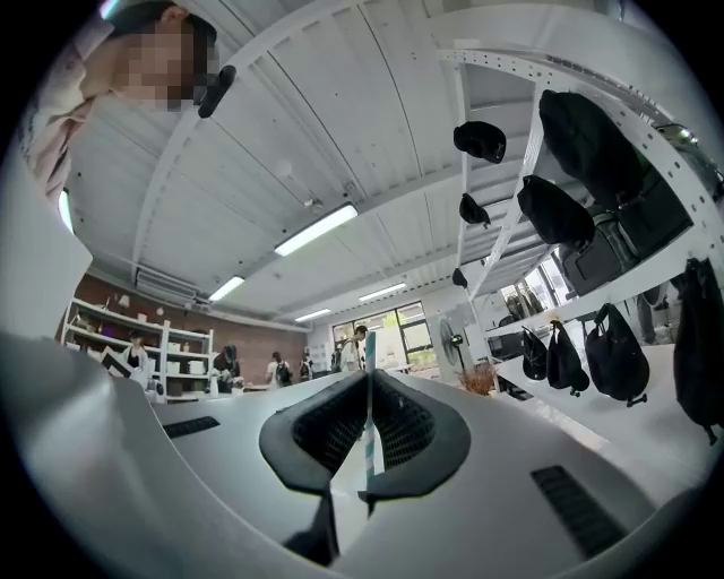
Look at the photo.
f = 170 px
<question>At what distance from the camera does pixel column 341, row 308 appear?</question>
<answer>520 cm</answer>
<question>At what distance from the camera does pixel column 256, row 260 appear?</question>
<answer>273 cm</answer>
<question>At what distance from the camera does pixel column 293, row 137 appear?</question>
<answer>123 cm</answer>
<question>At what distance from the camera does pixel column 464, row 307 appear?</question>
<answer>439 cm</answer>
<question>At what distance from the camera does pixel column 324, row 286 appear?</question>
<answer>416 cm</answer>
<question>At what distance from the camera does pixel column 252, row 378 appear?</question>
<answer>391 cm</answer>
